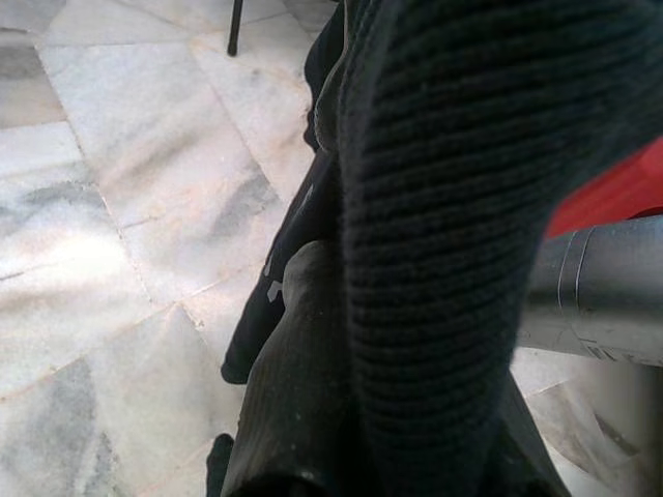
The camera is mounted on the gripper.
knit position in the image = (444, 206)
the spot at pixel (52, 111) depth (from camera) = 85.0 centimetres
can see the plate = Nope
the spot at pixel (230, 174) z distance from camera = 86.4 centimetres
